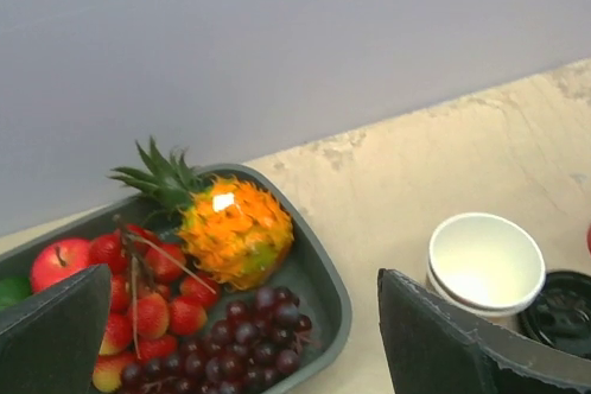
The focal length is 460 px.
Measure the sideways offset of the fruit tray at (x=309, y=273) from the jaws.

Around 5.1 cm to the right.

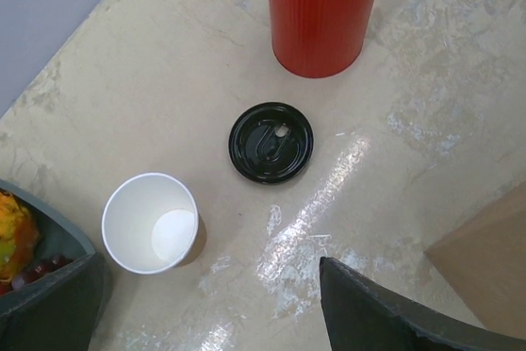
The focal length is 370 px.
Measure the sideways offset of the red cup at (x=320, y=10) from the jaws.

Around 8.9 cm to the right.

